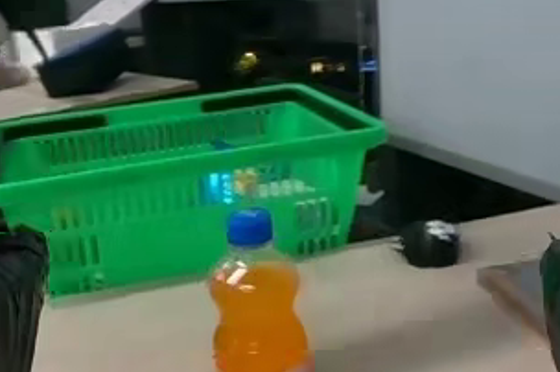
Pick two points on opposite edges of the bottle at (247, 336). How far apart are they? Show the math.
Physical span ≈ 5.5 cm
Endpoints: (213, 340), (305, 331)
Apparent span = √((305 − 213)² + (340 − 331)²) = 92 px
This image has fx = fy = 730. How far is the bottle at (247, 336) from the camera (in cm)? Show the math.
Distance = focal length × physical span ÷ apparent span = 730 × 5.5 ÷ 92 = 43.6 cm
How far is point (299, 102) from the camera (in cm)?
86.5
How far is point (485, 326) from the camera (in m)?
0.556
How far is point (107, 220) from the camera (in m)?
0.684
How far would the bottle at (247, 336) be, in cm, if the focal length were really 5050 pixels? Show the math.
Distance = focal length × physical span ÷ apparent span = 5050 × 5.5 ÷ 92 = 301.9 cm
